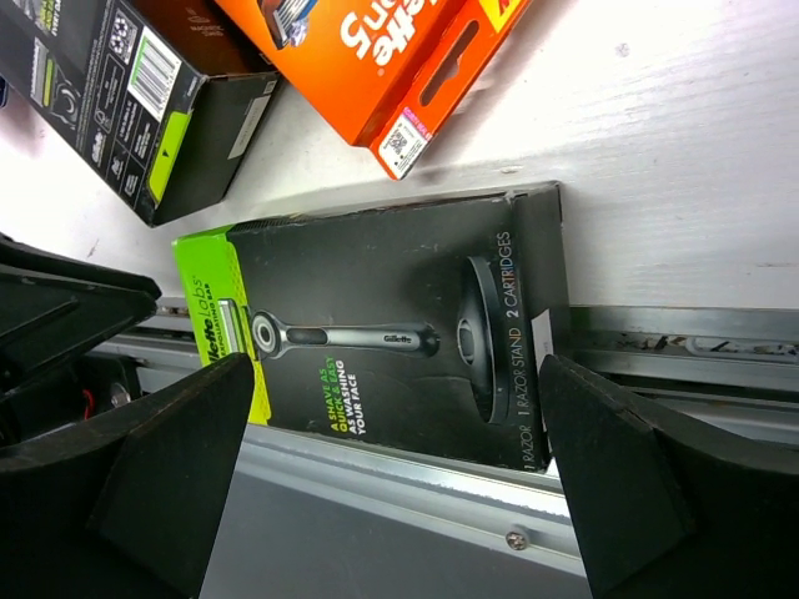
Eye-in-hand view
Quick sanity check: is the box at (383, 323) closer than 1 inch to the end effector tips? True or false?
False.
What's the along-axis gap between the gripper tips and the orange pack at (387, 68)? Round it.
Estimated 11 centimeters.
